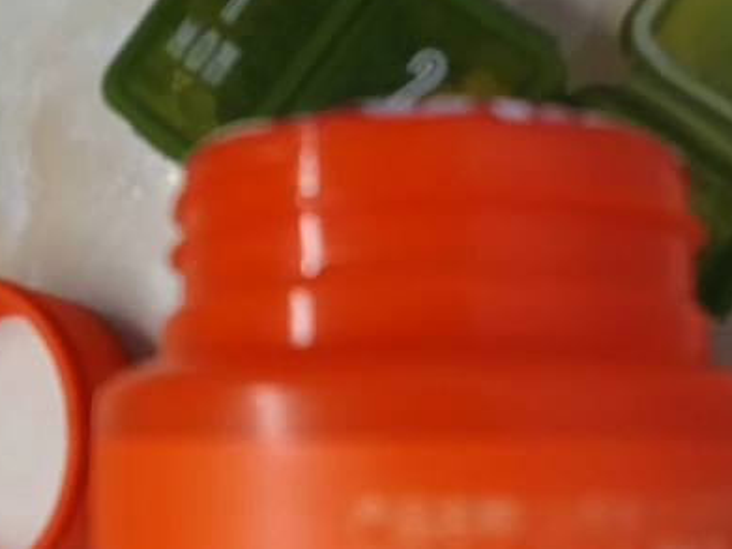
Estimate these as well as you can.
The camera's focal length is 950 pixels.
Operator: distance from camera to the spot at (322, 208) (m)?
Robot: 0.060 m
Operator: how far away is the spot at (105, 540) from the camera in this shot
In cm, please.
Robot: 6.4 cm
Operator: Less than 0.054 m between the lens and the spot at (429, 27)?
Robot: nope
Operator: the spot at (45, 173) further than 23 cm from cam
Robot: nope
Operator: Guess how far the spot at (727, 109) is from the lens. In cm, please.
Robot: 10.7 cm
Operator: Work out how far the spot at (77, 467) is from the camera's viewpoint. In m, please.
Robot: 0.135 m
